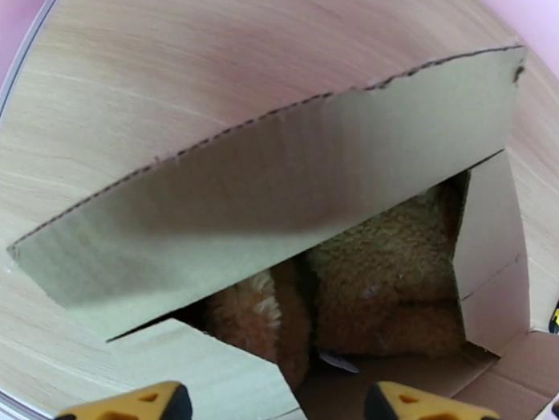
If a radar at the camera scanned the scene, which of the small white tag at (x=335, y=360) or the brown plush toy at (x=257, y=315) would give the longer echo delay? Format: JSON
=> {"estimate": "the small white tag"}
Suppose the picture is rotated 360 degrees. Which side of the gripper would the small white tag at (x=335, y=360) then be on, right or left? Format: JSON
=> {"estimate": "right"}
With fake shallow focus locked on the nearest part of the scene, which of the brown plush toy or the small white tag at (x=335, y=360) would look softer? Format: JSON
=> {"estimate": "the small white tag"}
